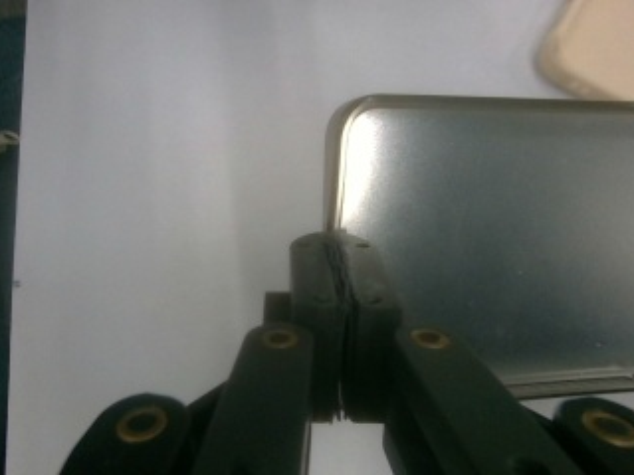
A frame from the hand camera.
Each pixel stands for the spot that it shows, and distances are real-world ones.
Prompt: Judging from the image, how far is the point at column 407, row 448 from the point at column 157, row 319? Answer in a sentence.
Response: I get 126 mm.

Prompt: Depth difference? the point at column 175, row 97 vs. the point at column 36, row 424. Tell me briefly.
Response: Close to 37 mm.

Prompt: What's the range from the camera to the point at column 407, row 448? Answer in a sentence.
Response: That's 70 mm.

